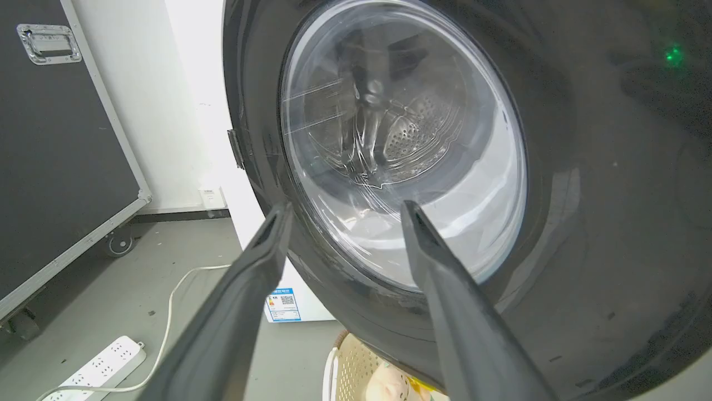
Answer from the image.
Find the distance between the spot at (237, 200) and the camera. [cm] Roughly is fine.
It's roughly 49 cm from the lens.
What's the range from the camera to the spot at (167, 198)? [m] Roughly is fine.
It's 1.14 m away.
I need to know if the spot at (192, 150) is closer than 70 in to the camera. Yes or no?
yes
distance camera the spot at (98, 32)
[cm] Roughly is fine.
Approximately 83 cm.
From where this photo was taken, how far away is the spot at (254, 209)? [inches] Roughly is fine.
Its depth is about 19 in.
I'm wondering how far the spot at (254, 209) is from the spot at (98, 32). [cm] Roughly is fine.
Roughly 91 cm.
